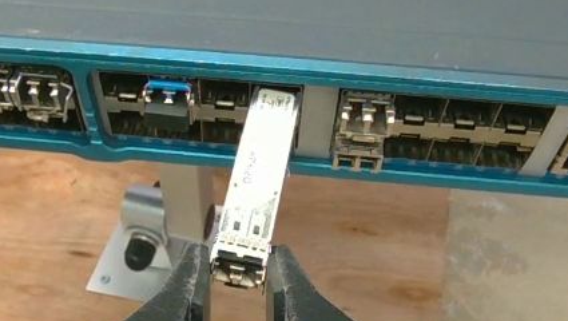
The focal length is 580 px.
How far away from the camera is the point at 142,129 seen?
178 mm

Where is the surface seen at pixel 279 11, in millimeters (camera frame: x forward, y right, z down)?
(170, -2, -42)

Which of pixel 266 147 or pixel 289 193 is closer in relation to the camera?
pixel 266 147

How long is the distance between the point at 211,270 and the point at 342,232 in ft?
1.113

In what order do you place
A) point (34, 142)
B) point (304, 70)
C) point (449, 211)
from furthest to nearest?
1. point (449, 211)
2. point (34, 142)
3. point (304, 70)

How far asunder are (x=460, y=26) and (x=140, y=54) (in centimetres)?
9.0

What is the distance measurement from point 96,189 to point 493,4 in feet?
1.392

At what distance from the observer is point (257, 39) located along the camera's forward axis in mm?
160

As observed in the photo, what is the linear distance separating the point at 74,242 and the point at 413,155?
1.255 feet

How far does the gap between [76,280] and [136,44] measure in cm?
35.6

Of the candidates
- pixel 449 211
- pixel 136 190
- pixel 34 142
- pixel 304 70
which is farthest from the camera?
pixel 449 211

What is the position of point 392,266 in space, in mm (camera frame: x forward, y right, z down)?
(447, 82, 82)

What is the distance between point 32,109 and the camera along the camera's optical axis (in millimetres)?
161

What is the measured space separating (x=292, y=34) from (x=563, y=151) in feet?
0.280

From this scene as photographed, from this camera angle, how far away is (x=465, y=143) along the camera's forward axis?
18.0 centimetres

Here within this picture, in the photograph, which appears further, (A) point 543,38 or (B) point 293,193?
(B) point 293,193

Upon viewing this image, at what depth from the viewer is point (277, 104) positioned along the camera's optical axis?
0.523 ft

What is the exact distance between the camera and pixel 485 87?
15.3cm

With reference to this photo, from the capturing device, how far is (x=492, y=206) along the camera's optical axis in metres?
0.493

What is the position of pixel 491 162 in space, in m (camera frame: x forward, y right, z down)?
(0.180, 0.062, 0.001)

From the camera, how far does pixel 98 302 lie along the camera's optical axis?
44.3 centimetres

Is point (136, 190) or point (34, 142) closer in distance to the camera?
point (34, 142)

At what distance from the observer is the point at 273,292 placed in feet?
0.408
